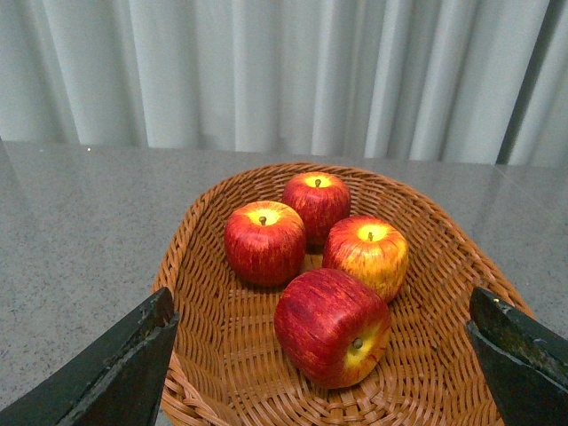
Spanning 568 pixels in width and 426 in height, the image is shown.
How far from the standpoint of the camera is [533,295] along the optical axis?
1.086 feet

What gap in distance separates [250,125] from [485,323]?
0.586 m

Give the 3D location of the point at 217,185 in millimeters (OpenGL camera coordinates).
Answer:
(-69, 34, -367)

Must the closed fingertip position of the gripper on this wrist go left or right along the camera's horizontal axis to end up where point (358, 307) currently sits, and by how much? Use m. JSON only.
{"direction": "right", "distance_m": 0.034}

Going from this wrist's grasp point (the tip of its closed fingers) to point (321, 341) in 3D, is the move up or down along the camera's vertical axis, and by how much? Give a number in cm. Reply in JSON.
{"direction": "down", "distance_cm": 4.7}

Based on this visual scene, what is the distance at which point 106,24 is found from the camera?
0.593 meters

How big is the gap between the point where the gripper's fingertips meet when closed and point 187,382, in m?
0.104

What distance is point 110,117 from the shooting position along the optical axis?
0.659 m

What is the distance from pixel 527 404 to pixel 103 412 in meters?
0.089

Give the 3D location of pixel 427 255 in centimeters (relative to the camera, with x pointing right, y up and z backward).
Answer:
(12.8, -3.3, -31.5)

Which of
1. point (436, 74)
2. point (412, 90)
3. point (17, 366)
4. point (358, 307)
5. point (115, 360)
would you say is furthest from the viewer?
point (412, 90)

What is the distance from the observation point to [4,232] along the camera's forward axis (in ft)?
1.320

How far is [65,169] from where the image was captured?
0.559 meters

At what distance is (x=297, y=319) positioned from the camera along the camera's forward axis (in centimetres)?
20.7

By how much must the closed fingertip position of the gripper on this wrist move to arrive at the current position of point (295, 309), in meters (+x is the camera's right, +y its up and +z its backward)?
(-0.002, -0.033, -0.109)

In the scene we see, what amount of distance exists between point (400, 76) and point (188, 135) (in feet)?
1.281

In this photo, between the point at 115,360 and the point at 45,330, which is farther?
the point at 45,330

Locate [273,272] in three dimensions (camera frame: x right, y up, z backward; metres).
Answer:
(-0.008, -0.043, -0.287)

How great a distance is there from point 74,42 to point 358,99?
19.14 inches

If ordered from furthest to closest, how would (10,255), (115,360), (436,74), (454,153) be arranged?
1. (454,153)
2. (436,74)
3. (10,255)
4. (115,360)

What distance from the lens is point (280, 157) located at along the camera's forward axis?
0.643 meters

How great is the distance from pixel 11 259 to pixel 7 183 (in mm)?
220

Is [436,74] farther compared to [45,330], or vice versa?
[436,74]

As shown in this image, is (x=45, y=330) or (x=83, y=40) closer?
(x=45, y=330)

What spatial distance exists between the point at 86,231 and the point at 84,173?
0.610 ft

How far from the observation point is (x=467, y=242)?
28.4cm

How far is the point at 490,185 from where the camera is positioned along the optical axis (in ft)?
1.819
